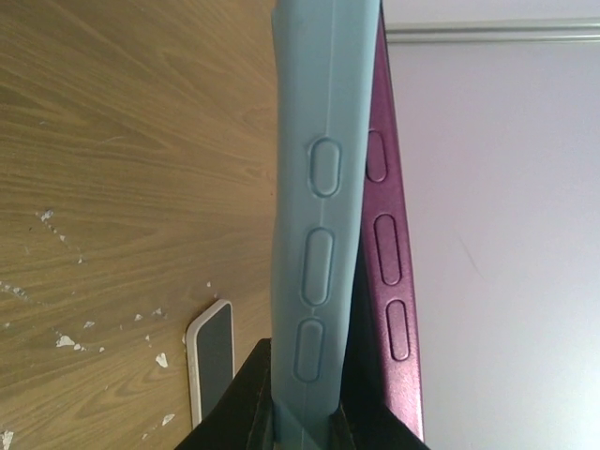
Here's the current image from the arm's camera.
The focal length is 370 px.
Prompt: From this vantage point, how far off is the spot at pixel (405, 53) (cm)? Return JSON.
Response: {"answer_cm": 71.7}

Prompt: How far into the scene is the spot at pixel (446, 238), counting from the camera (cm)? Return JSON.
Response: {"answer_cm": 70.3}

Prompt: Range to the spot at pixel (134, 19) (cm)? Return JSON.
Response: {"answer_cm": 25.6}

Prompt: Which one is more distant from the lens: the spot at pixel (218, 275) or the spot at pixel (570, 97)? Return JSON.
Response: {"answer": "spot at pixel (570, 97)"}

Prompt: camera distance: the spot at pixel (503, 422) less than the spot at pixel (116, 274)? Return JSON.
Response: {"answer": false}

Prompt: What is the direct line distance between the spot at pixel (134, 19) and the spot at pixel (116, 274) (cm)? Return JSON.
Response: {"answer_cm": 18.4}

